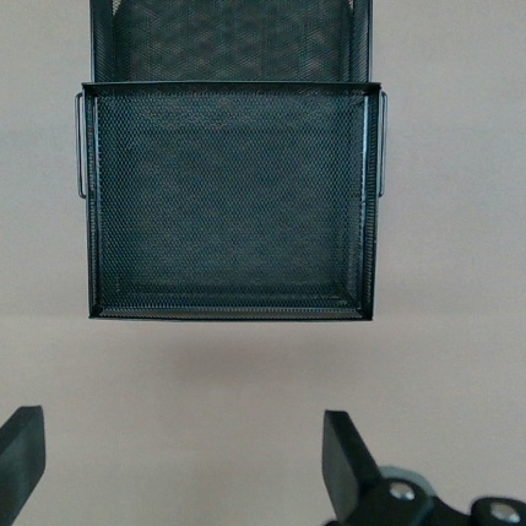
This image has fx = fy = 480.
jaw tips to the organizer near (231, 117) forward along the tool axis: 39.6 cm
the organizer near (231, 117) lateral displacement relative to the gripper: 2.8 cm right
